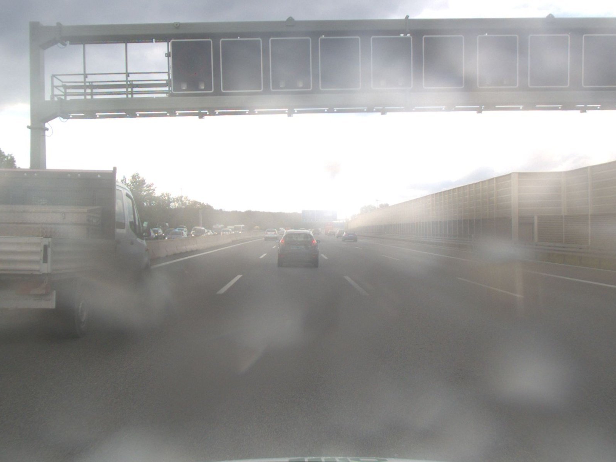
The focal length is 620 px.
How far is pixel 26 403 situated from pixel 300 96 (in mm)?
17794

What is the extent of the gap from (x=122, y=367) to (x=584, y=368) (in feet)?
16.8

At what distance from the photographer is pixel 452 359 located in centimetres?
741

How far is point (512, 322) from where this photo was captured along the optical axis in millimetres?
10319

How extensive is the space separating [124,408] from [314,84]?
17716 millimetres

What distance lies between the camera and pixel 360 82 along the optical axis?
21839mm

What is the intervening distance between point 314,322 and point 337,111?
1458 centimetres

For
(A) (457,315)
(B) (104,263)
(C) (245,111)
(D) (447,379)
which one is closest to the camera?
(D) (447,379)

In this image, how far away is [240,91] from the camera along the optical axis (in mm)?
22117

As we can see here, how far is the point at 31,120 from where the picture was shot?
21.8m

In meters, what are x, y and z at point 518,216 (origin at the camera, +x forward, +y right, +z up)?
(45.21, 15.28, 0.99)

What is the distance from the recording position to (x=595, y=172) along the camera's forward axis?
40.8 m

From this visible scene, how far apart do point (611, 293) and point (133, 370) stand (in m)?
13.0

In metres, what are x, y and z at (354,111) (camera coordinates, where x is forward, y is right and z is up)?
(23.73, 1.79, 4.36)

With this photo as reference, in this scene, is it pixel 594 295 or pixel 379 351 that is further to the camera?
pixel 594 295

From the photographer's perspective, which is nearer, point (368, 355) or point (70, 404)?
point (70, 404)

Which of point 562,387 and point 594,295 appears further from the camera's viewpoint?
point 594,295

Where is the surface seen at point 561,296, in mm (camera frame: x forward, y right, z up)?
(14711, 5986, -1474)

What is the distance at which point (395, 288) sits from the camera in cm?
1618

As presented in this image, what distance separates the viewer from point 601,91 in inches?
879

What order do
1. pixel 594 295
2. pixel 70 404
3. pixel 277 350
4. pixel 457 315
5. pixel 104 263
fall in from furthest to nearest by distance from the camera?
pixel 594 295 → pixel 457 315 → pixel 104 263 → pixel 277 350 → pixel 70 404

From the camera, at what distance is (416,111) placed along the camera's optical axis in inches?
934

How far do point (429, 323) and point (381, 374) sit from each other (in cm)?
373
